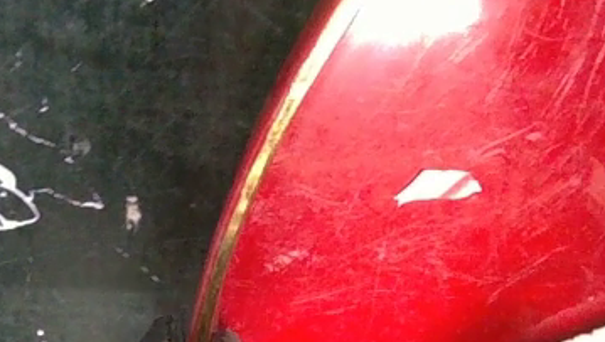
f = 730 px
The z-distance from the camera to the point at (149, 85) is 0.131 meters.
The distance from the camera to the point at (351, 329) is 0.155 meters.
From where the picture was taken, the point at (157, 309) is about 0.158 meters away.
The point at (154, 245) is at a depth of 0.149 meters.
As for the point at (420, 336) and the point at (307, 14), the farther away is the point at (420, 336).
